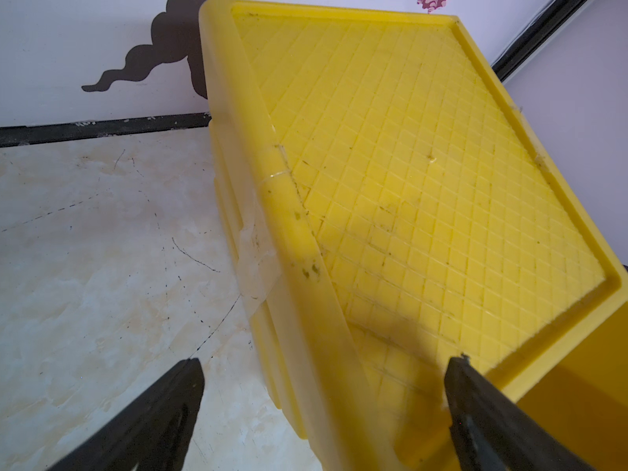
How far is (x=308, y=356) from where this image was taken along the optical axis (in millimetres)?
90

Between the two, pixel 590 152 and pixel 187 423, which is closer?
pixel 187 423

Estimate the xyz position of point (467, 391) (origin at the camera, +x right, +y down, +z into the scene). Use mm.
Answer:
(47, 44, 81)

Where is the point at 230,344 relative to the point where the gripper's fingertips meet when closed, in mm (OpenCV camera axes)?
(-87, 58, 181)

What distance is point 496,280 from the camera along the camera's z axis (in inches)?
4.77

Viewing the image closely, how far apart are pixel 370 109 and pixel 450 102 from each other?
57 mm

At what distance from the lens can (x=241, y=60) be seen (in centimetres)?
11.5

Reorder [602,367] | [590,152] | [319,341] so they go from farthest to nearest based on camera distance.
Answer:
[590,152]
[602,367]
[319,341]

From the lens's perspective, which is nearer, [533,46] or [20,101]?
[20,101]

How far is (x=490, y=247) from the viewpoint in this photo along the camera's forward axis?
4.96 inches

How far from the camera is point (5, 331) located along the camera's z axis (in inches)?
9.13

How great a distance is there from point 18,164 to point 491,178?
42.5cm

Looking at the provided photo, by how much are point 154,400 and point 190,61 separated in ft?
1.184

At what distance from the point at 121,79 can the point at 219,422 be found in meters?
0.366

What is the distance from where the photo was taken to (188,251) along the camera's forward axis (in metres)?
0.293

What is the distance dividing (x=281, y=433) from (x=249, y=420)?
0.111ft

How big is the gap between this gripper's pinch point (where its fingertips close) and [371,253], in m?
0.047

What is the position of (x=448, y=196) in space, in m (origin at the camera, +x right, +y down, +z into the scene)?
(0.067, -0.019, 0.130)

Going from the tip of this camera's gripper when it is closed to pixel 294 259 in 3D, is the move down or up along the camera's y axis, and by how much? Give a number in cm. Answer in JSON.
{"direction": "up", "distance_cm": 3.9}

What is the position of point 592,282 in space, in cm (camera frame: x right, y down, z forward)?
(14.8, 2.3, 13.9)

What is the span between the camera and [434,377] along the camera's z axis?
9.9cm

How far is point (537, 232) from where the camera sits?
0.454 feet

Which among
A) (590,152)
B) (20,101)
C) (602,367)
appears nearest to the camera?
(602,367)

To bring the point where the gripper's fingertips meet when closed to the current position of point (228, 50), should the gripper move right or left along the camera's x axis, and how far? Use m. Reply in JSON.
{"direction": "left", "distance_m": 0.040}

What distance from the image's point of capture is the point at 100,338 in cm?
24.9

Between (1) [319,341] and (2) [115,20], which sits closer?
(1) [319,341]

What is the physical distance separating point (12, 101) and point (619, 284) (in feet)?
1.746
